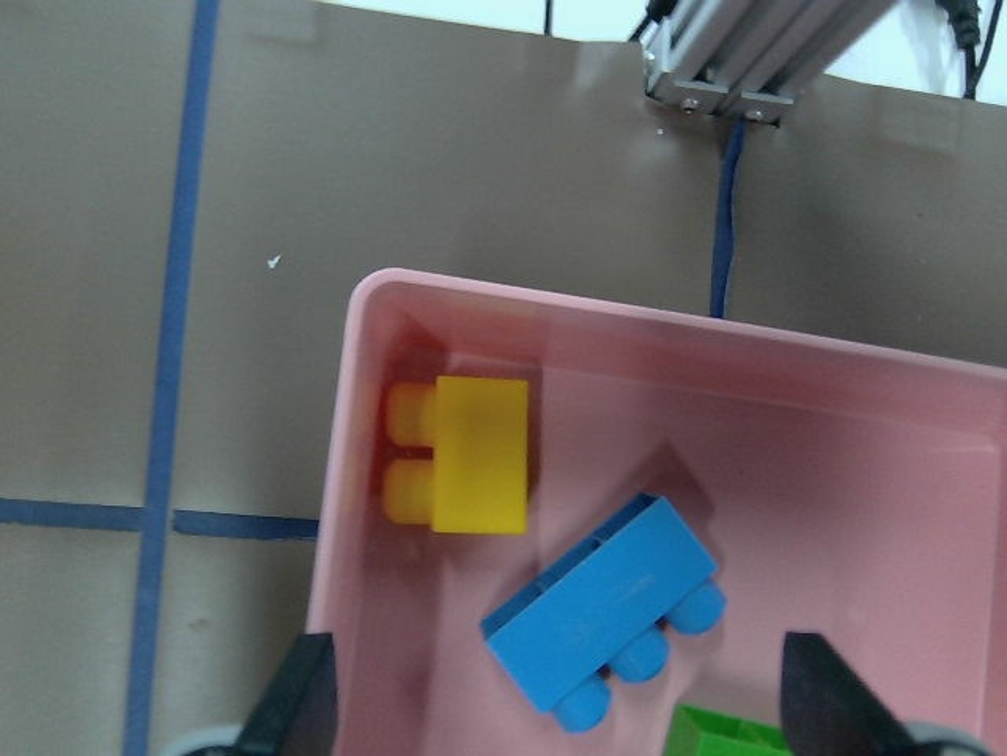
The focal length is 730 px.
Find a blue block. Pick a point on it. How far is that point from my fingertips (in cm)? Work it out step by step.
Where the fingertips would meet: pixel (564, 642), depth ≈ 16.0 cm
Blue block: pixel (592, 610), depth ≈ 29.5 cm
Ahead = object depth - fingertip depth = 29.5 - 16.0 = 13.5 cm
Right of the fingertips ≈ 2.2 cm
Down from the fingertips ≈ 3.5 cm
Straight-line distance = sqrt(ahead^2 + right^2 + down^2) = sqrt(13.5^2 + 2.2^2 + 3.5^2) = 14.1 cm
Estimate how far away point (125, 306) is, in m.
0.317
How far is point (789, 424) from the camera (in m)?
0.349
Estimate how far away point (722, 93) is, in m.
0.332
